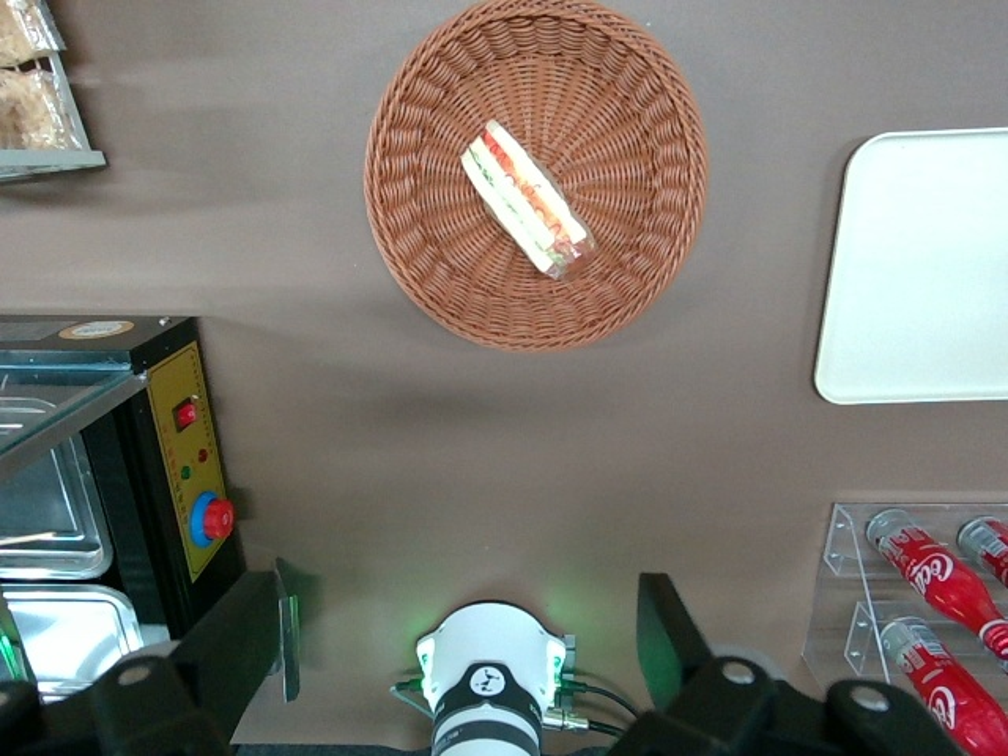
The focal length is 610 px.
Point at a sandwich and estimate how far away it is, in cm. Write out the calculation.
Location: (523, 199)
Edge pixels: (498, 219), (548, 181)
Apparent size = √((548 - 498)² + (219 - 181)²) = 63 px
Physical size ≈ 5.0 cm
Distance = focal length × physical size / apparent size = 610 × 5.0 / 63 = 48.4 cm
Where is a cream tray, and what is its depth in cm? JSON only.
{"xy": [922, 268], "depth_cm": 59.3}
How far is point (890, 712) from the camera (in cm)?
9.2
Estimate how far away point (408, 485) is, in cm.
70.0
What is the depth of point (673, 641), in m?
0.115
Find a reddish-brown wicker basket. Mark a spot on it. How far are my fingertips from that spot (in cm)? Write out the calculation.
Where the fingertips would meet: pixel (462, 581), depth ≈ 16.3 cm
Reddish-brown wicker basket: pixel (427, 268), depth ≈ 57.4 cm
Ahead = object depth - fingertip depth = 57.4 - 16.3 = 41.1 cm
Right of the fingertips ≈ -6.4 cm
Down from the fingertips ≈ -16.3 cm
Distance = √(ahead² + right² + down²) = √(41.1² + (-6.4)² + (-16.3)²) = 44.7 cm
